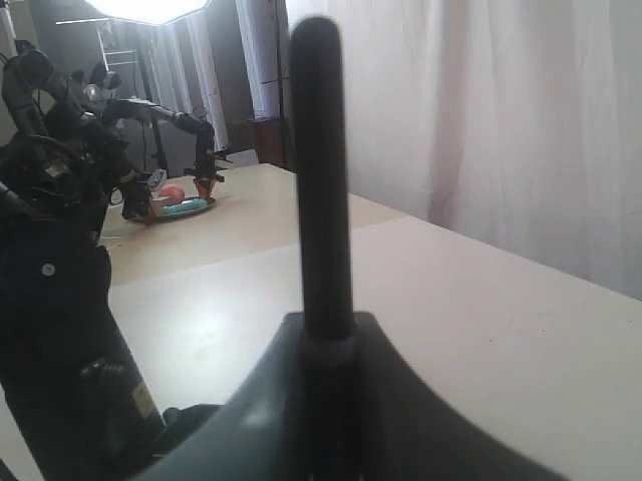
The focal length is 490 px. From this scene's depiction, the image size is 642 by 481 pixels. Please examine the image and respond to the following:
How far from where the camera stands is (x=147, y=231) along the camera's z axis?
4.419 feet

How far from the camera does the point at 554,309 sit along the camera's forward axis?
610mm

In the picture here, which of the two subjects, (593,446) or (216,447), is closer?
(216,447)

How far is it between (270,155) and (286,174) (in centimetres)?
124.1

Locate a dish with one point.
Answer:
(211, 202)

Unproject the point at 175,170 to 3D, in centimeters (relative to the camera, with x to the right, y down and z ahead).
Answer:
(-80.2, -27.0, 274.3)

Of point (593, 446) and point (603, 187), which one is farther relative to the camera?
point (603, 187)

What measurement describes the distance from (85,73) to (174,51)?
33.39 inches

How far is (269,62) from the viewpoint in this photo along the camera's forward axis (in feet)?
11.385

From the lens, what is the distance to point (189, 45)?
458.4cm

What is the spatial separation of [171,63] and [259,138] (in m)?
2.254

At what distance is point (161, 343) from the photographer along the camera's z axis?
667mm

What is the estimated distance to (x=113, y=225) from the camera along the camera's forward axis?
1.480 meters

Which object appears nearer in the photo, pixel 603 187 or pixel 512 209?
pixel 603 187

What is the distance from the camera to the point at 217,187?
6.367 feet

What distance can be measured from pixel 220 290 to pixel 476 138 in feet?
1.941

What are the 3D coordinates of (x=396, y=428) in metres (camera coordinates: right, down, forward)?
(0.011, 0.030, 0.073)

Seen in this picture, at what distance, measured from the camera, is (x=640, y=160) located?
2.228 ft
